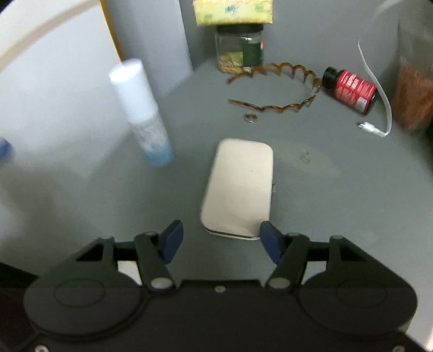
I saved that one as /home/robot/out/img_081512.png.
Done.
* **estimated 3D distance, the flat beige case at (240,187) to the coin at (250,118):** 5 in.
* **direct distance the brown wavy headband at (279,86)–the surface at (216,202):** 10 in.
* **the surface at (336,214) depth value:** 8 in.
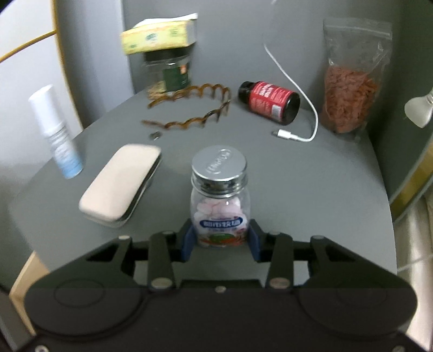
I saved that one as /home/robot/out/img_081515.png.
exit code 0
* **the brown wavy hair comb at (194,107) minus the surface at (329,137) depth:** 2 in.
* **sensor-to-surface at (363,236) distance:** 6 in.
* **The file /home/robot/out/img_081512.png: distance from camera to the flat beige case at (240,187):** 8 in.
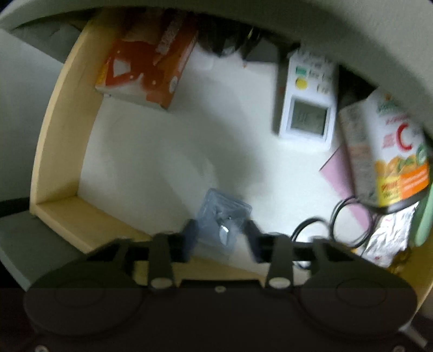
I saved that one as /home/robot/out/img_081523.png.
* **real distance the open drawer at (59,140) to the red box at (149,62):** 4 in.
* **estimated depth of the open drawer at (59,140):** 5 in.
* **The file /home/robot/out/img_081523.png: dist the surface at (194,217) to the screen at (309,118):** 5 in.
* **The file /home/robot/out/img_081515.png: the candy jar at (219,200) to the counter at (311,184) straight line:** 6 in.
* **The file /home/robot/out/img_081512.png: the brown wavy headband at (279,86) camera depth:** 13 in.
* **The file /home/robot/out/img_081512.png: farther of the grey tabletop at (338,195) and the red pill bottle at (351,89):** The red pill bottle.
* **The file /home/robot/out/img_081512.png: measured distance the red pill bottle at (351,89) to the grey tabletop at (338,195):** 7 in.
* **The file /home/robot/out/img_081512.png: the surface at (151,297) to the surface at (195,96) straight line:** 13 in.
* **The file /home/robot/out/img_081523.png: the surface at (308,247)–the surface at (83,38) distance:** 8 in.
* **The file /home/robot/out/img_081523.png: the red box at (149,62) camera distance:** 5 in.
